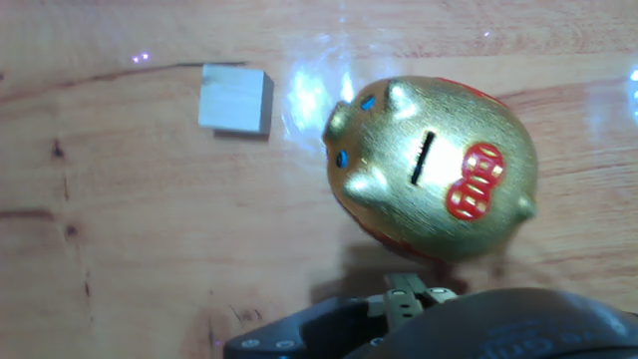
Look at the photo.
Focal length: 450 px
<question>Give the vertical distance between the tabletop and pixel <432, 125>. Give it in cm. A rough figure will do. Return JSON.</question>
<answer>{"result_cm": 12}</answer>
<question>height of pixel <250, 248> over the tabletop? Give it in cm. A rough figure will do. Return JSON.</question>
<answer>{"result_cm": 0}</answer>
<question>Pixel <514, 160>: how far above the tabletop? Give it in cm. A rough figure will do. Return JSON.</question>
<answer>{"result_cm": 11}</answer>
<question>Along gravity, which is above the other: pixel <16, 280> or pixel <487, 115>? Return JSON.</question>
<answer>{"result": "pixel <487, 115>"}</answer>
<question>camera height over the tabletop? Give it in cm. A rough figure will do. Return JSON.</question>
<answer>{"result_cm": 41}</answer>
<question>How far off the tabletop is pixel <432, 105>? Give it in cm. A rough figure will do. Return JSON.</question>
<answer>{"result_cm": 11}</answer>
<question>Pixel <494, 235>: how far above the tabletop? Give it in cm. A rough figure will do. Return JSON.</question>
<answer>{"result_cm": 11}</answer>
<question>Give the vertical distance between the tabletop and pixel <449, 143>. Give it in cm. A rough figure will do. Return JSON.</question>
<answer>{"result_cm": 12}</answer>
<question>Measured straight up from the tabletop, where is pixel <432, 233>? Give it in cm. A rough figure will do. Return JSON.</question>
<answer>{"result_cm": 11}</answer>
